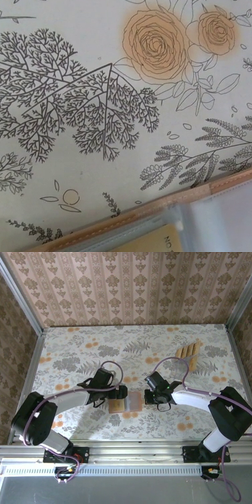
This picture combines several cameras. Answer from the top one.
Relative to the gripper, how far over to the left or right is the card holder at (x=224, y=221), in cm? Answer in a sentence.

Taken left-right from the claw, the card holder at (x=224, y=221) is located 5.3 centimetres right.

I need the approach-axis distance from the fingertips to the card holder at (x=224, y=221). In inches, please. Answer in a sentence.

In the pointing direction, the distance still to close between the jaws and the card holder at (x=224, y=221) is 1.4 inches.

